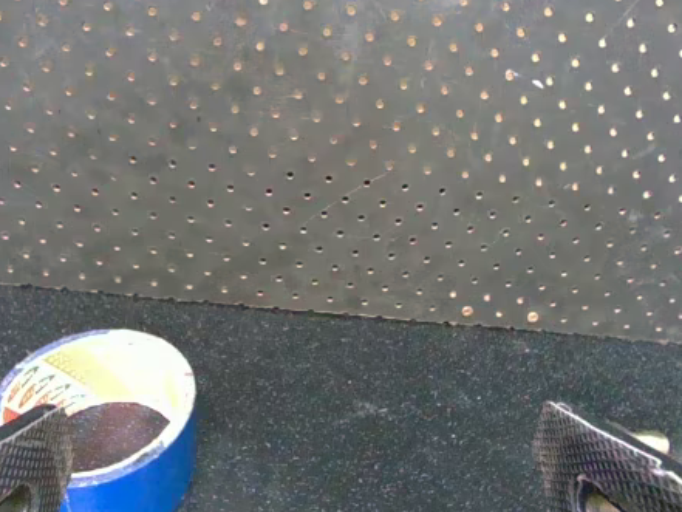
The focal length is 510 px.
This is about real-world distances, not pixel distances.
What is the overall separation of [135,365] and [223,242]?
0.375 feet

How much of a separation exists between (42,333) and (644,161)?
1.360 feet

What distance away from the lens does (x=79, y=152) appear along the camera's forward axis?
0.32 metres

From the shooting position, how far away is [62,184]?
1.080ft

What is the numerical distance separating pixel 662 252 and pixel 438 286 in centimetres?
16.1

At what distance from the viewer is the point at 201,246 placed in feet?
1.16

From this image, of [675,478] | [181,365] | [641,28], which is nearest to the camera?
[675,478]

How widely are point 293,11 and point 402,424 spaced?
0.821ft

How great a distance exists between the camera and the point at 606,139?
33.9 cm

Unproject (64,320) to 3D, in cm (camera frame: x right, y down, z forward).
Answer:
(-19.1, 4.5, 33.5)

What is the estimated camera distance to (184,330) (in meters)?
0.35

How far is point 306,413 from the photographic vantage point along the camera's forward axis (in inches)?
11.76

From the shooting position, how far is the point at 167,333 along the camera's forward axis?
34.0cm

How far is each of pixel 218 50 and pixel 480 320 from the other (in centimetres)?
26.5

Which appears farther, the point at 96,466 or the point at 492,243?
the point at 492,243

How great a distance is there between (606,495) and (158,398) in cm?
24.5

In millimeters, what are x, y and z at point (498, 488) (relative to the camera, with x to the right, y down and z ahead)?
(83, 124, 275)

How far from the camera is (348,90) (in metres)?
0.31

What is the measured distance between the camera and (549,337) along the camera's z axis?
40.0cm

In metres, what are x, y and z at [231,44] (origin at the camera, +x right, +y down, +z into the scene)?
(-0.066, -0.127, 0.298)

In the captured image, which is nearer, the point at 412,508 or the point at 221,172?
the point at 412,508

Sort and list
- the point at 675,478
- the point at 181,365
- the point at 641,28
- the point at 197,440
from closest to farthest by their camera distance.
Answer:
the point at 675,478
the point at 181,365
the point at 197,440
the point at 641,28
